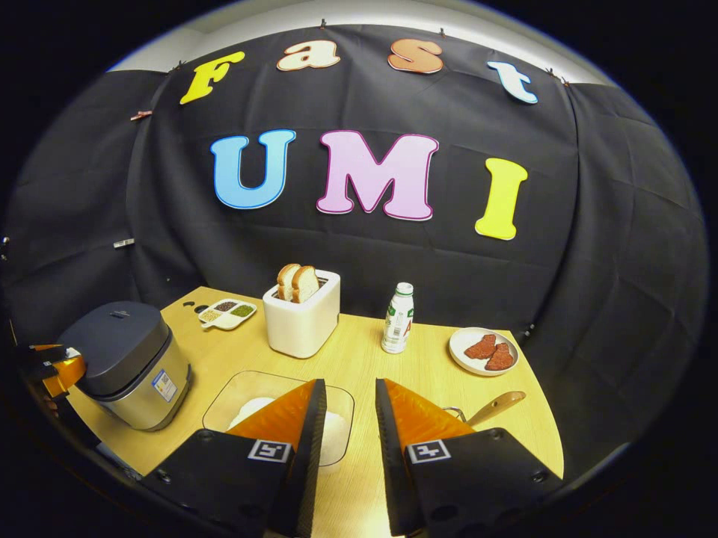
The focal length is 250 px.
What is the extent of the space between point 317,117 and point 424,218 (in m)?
0.518

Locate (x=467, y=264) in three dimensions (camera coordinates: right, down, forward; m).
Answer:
(0.376, -0.021, 0.768)

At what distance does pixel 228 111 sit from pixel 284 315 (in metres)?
0.828

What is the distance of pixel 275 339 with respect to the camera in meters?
0.512

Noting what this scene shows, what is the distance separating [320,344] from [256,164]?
66.2 centimetres

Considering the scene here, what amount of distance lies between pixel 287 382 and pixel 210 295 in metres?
0.577

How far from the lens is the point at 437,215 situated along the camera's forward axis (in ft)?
2.375

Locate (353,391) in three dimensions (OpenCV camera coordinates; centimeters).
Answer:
(-1.0, 28.7, 43.7)

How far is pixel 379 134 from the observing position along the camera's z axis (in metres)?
0.645

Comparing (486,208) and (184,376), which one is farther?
(486,208)

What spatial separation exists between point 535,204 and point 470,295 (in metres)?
0.470

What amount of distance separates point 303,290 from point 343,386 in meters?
0.256

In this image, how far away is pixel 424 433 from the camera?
0.242ft

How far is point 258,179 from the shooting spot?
2.274 feet

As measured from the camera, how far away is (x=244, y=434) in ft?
0.225

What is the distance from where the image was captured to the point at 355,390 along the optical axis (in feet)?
1.450

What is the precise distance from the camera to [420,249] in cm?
76.3

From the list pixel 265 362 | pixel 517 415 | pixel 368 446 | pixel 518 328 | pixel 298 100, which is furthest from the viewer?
pixel 518 328

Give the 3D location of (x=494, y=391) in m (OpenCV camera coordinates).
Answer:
(0.312, 0.311, 0.412)

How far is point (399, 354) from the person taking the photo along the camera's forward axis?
576mm

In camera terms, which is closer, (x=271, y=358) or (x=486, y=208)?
(x=271, y=358)

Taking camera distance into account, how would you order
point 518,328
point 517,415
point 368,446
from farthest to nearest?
point 518,328, point 517,415, point 368,446

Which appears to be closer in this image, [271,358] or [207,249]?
[271,358]
